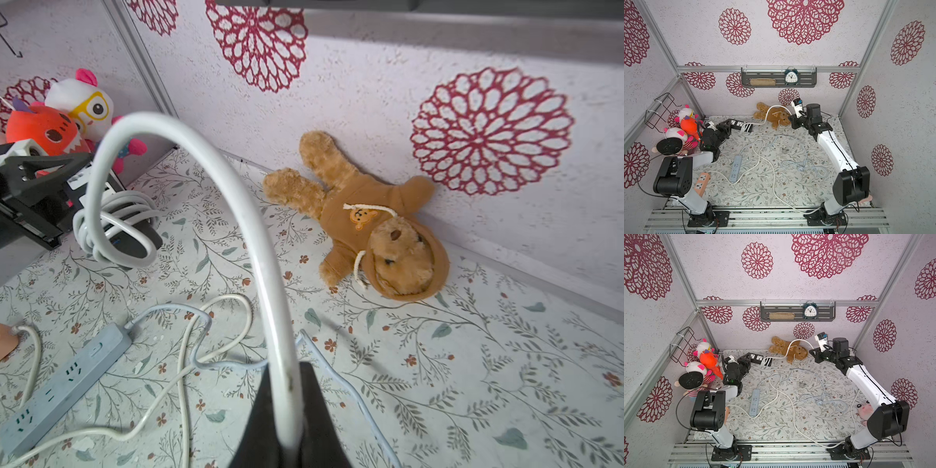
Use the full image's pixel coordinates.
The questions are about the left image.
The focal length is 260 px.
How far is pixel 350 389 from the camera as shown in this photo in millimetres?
351

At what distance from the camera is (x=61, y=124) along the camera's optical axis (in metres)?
0.443

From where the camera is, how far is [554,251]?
41.7 cm

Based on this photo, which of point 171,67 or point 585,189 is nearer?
point 585,189

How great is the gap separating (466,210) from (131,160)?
0.771 metres

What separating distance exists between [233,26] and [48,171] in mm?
355

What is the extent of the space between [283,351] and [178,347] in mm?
423

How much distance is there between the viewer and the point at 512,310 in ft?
1.319

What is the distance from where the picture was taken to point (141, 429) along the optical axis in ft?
1.123

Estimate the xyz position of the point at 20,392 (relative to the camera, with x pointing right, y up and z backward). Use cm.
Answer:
(-46.3, -23.4, -37.8)

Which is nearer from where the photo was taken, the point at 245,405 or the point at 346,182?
the point at 245,405

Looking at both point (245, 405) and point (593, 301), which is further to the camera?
point (593, 301)

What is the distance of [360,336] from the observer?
39.5cm

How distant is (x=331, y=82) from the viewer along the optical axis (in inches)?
16.74

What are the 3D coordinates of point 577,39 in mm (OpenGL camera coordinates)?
(255, 175, -273)

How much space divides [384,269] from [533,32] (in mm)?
284

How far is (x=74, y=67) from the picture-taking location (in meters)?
0.518

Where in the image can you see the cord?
[225, 175]
